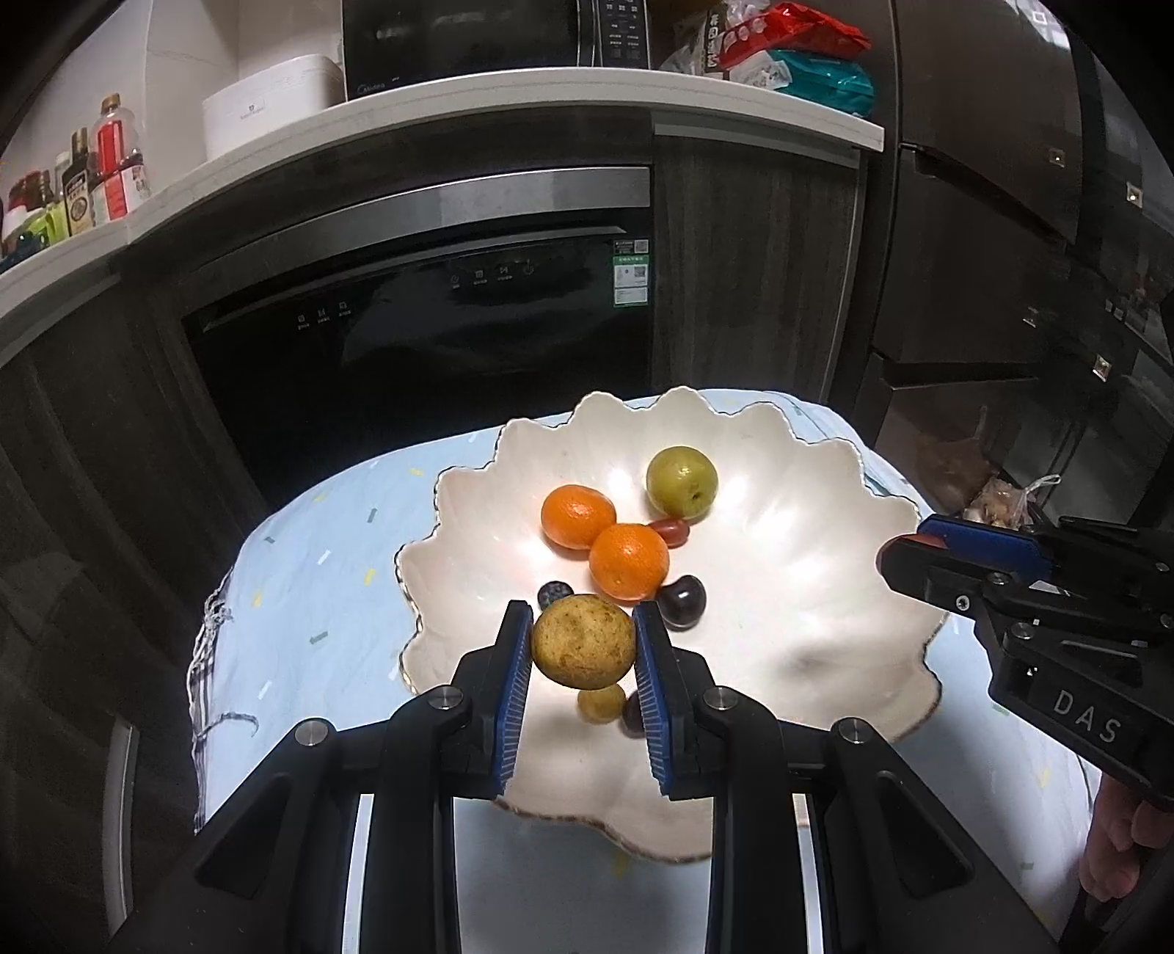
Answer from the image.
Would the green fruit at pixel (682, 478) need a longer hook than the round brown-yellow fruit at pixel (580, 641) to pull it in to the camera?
yes

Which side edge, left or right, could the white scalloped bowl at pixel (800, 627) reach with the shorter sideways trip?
right

